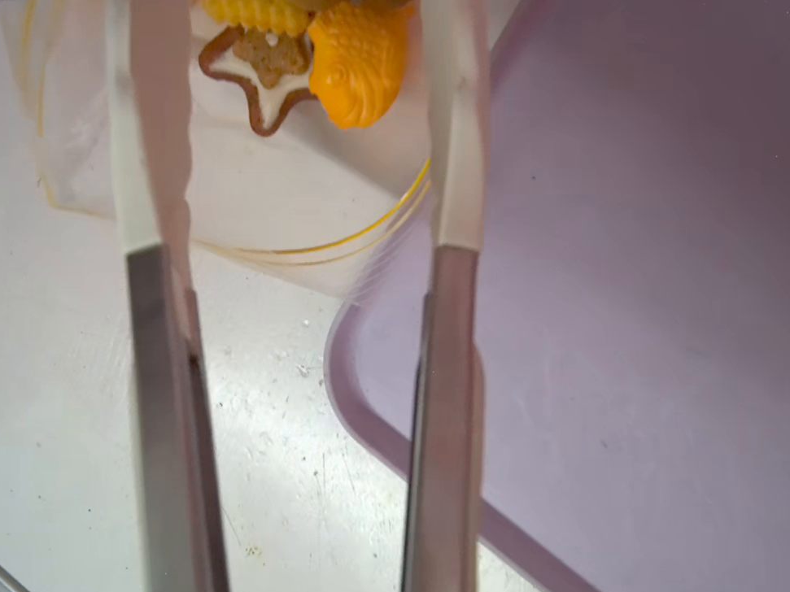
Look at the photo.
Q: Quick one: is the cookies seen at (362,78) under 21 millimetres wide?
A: no
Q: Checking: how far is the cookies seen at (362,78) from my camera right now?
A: Estimated at 18.3 centimetres.
